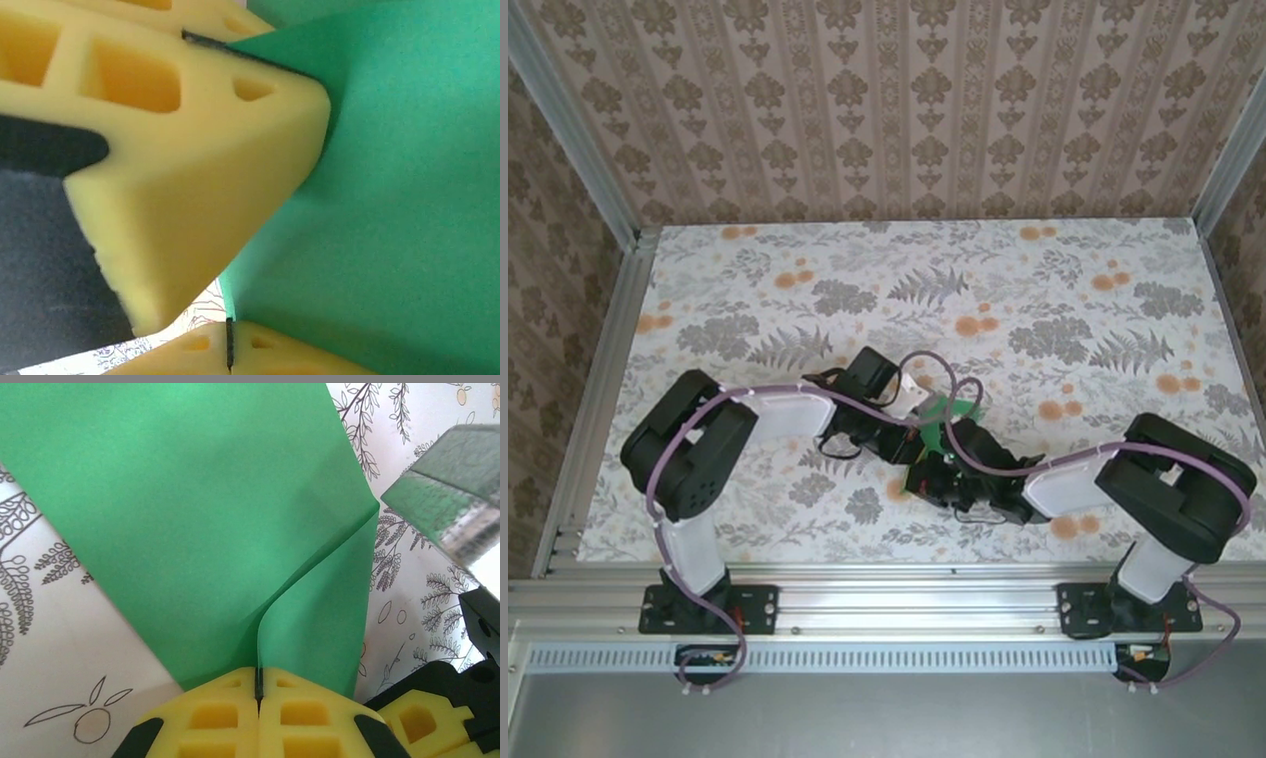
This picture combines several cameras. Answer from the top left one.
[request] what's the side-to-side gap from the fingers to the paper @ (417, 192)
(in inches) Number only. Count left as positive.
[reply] -0.9
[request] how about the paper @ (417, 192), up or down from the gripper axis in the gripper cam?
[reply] up
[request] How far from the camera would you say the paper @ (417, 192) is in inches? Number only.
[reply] 2.2
